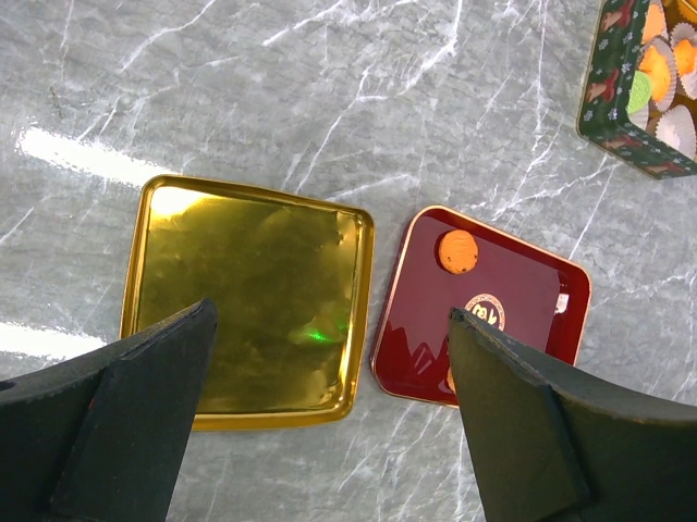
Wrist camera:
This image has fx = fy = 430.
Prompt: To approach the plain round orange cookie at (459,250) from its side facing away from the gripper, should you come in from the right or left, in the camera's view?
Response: right

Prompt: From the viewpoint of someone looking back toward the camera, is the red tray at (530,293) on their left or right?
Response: left

